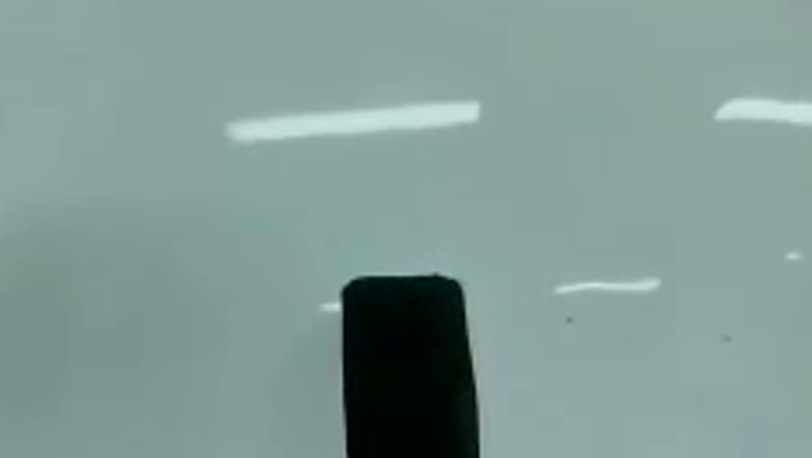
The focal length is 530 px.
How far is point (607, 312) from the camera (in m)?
0.24
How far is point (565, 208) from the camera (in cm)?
25.6
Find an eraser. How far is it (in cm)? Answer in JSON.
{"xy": [411, 410], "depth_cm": 24.3}
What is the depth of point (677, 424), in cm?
22.7
